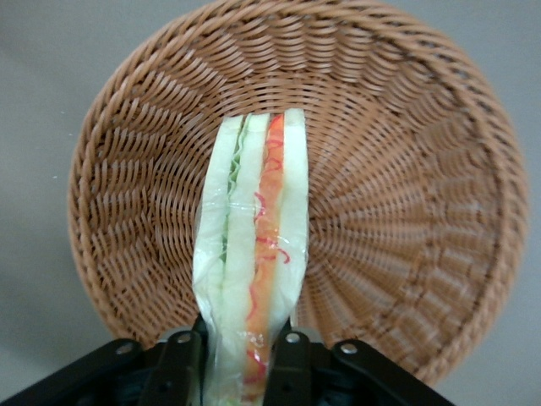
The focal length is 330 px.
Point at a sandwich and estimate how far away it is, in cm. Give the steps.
Position in the image: (252, 245)
Endpoints: (193, 257), (307, 257)
Apparent span = 307 - 193 = 114 px
True span ≈ 4.8 cm
Depth = focal length × true span / apparent span = 330 × 4.8 / 114 = 13.9 cm
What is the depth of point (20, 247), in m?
0.285
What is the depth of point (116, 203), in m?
0.234
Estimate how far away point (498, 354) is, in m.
0.285
